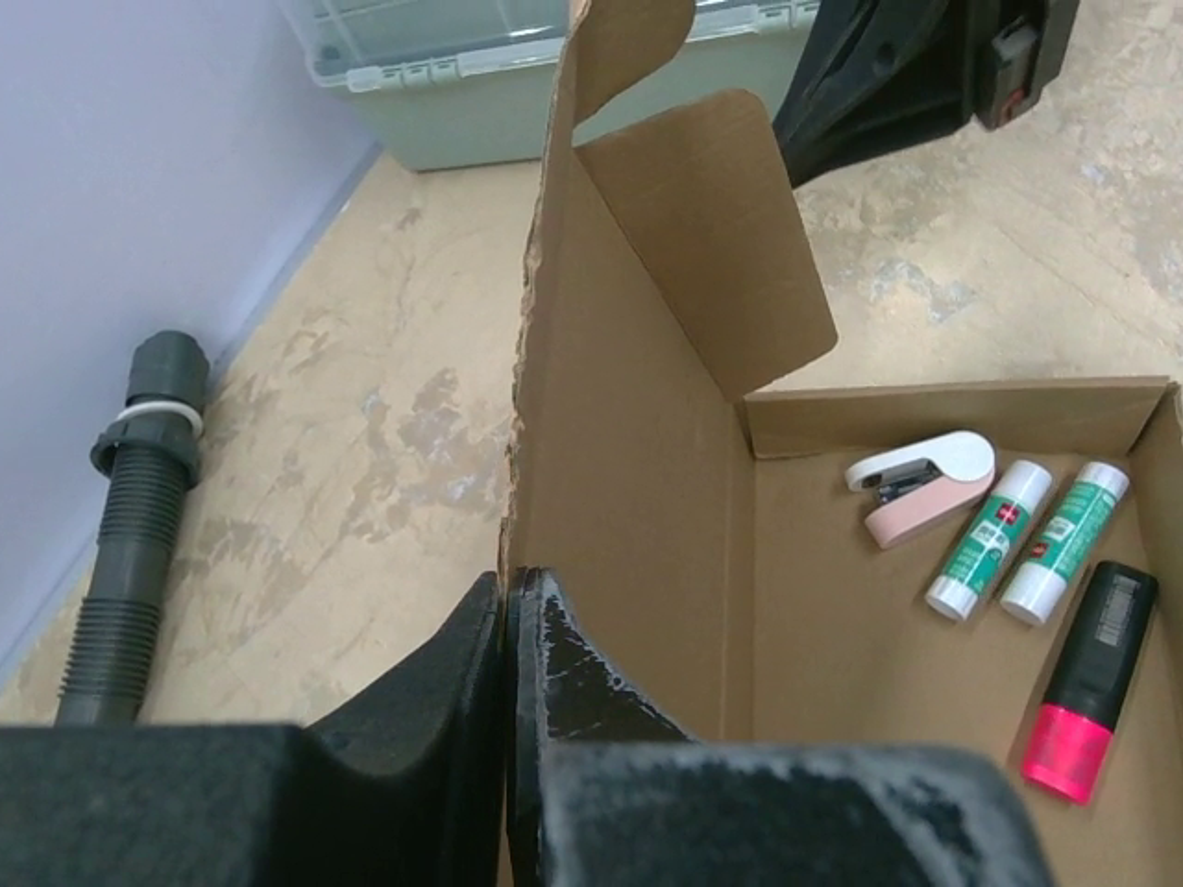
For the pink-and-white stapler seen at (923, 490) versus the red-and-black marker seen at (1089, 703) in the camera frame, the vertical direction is up.
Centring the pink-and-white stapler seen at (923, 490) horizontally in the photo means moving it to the left.
